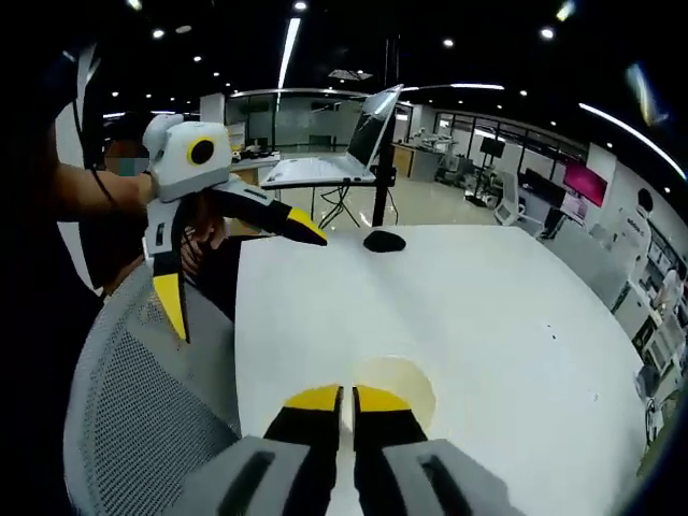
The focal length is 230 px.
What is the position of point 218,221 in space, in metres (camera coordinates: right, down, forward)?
(-0.140, -0.059, 0.218)

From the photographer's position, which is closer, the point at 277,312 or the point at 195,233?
the point at 195,233

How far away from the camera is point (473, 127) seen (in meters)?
4.084

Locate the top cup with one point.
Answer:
(414,389)

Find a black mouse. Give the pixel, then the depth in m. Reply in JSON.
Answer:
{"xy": [384, 241], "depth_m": 0.535}

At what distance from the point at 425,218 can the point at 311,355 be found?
285.4 centimetres

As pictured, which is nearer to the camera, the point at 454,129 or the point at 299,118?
the point at 454,129

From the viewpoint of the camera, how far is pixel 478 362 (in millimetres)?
296

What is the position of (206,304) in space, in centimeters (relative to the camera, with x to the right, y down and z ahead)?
(-20.0, 4.3, 28.2)

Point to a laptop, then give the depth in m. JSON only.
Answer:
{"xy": [369, 137], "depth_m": 0.489}

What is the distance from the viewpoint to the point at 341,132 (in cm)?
545.3

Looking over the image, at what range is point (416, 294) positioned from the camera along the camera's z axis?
0.418 m

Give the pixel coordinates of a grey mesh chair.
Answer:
(129, 409)

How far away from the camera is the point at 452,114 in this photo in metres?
4.444

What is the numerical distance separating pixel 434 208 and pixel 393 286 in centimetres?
322.8

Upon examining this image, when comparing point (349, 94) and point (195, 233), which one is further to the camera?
point (349, 94)

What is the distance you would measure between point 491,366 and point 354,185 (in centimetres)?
46.0

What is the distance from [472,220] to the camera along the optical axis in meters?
3.007

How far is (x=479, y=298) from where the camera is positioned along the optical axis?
42.3 centimetres

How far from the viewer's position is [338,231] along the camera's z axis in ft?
1.962

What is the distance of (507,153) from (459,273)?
5.607 metres
